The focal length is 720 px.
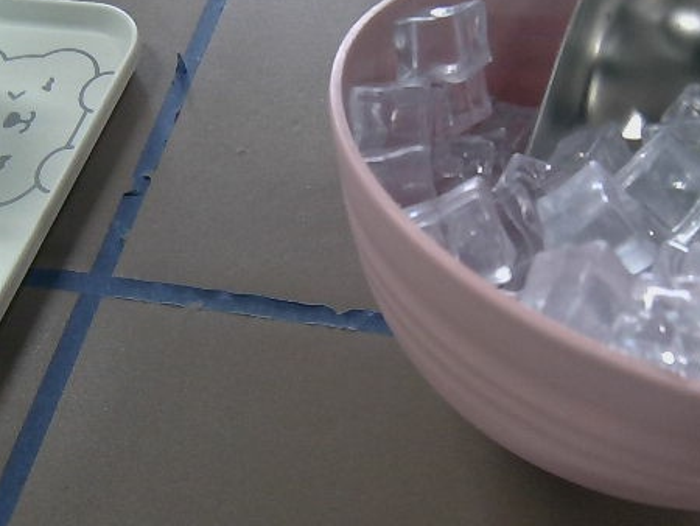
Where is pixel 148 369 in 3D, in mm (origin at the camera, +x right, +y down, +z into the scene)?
(-78, 41, 279)

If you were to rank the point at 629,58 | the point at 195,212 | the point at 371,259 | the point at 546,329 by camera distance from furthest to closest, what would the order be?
the point at 195,212 > the point at 629,58 > the point at 371,259 > the point at 546,329

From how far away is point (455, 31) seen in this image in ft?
0.780

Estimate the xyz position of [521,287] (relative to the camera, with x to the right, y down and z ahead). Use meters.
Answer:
(0.048, 0.007, 0.201)

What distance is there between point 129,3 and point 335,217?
190mm

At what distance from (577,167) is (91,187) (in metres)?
0.217

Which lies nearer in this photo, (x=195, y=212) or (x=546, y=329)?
(x=546, y=329)

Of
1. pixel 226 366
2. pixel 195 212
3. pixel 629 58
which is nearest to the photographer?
pixel 629 58

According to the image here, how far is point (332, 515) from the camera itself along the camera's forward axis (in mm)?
242

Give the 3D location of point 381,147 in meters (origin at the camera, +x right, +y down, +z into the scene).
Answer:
(0.010, -0.036, 0.230)

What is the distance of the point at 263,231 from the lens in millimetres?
312

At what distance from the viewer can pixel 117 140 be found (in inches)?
13.69

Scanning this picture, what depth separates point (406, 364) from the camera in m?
0.272

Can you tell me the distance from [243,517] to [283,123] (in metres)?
0.184

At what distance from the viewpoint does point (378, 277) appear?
7.32 inches

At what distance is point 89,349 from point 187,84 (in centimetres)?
14.8

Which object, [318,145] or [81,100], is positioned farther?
[81,100]

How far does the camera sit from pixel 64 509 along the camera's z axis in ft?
0.820

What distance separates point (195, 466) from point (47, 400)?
6.6 cm

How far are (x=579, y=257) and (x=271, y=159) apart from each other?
183 mm

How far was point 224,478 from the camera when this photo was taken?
252mm

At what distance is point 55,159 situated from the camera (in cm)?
34.2
